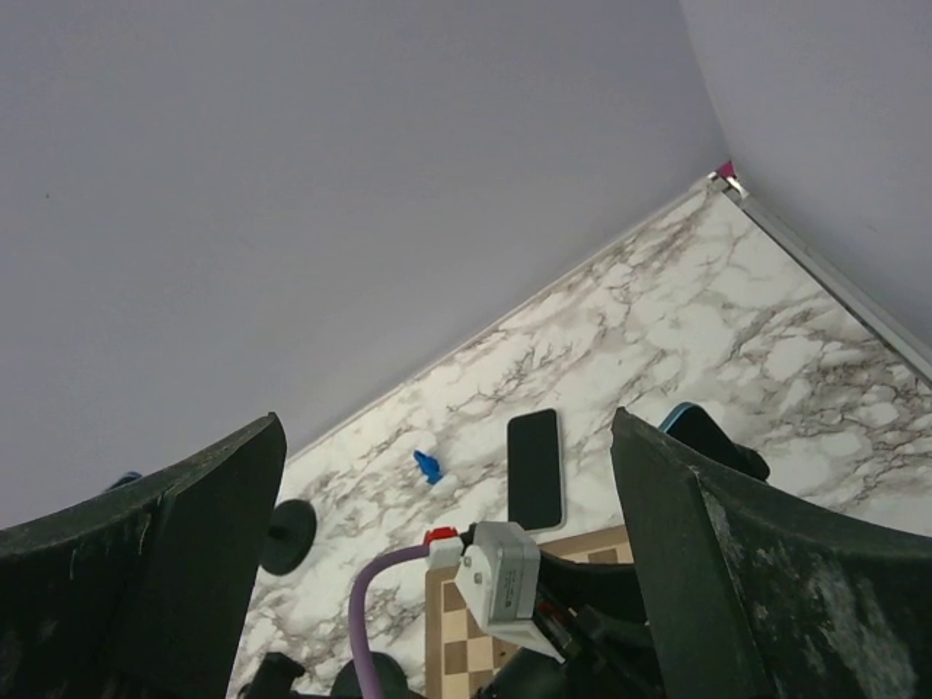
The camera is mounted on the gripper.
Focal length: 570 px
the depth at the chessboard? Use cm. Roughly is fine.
59 centimeters

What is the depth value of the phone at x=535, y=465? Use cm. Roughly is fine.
68 centimeters

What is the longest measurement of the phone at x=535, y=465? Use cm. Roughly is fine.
14 centimeters

